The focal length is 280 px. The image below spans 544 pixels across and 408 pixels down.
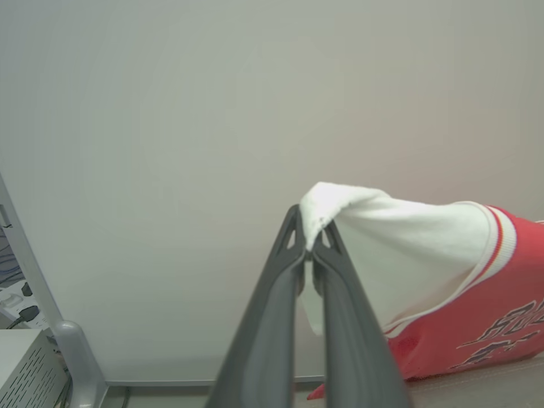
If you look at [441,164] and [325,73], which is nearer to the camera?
[325,73]

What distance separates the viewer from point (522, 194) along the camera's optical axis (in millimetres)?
357

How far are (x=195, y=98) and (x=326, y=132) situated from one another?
0.494 ft

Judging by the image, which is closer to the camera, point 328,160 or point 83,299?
point 328,160

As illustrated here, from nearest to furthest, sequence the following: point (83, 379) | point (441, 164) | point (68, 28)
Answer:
point (68, 28), point (441, 164), point (83, 379)

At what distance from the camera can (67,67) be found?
289 mm

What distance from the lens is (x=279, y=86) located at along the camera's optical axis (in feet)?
0.969

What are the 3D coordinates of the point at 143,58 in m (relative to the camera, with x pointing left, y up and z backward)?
(0.130, 0.148, -0.284)

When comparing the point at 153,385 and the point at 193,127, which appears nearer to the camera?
the point at 193,127

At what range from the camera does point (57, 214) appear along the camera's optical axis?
371 mm

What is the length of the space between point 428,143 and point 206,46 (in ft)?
0.905

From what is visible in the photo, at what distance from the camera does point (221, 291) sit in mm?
434

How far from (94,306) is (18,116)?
29.0cm

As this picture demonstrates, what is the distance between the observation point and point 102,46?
0.279 m

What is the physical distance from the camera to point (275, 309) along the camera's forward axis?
6.6cm

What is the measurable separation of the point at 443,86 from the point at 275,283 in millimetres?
331

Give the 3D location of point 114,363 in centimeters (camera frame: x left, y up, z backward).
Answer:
(27.9, -28.3, -51.2)

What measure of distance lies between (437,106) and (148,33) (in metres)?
0.321

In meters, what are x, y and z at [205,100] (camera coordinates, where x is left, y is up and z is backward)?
(0.072, 0.113, -0.303)

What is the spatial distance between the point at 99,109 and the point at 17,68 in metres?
0.086

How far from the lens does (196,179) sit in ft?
1.138

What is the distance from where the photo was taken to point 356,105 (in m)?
0.304

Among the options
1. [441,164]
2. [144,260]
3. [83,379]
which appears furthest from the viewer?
[83,379]
